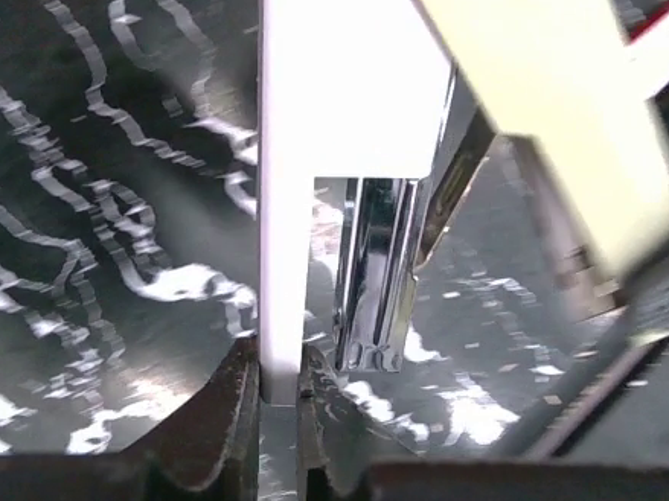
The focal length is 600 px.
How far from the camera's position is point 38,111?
0.212 meters

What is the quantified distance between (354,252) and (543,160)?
37mm

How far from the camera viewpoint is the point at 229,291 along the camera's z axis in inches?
9.78

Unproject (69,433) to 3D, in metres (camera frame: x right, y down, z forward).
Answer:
(-0.108, 0.075, 0.231)

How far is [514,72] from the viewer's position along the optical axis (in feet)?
0.291

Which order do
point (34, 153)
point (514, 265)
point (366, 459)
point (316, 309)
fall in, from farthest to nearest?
point (514, 265) → point (316, 309) → point (34, 153) → point (366, 459)

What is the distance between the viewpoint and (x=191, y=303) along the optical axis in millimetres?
243

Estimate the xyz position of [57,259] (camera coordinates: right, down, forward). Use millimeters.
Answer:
(-107, 3, 221)

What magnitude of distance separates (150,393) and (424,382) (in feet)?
0.429

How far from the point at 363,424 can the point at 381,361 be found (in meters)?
0.036

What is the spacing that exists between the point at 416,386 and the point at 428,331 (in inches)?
1.09

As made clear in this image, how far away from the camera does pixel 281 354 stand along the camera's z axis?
11.8 cm

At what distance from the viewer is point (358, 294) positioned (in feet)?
0.393

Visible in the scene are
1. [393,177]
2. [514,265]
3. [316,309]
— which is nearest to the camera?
[393,177]

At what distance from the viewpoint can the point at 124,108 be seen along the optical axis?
0.733 ft

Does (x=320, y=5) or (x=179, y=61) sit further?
(x=179, y=61)

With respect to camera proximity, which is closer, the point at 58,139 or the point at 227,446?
the point at 227,446

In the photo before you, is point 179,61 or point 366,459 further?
point 179,61

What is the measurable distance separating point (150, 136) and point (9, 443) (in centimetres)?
13.5

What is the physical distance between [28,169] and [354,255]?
6.14 inches

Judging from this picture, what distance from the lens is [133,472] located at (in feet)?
0.125

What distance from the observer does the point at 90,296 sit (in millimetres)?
227

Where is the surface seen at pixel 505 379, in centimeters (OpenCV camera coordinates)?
(8.7, 6.7, 30.9)
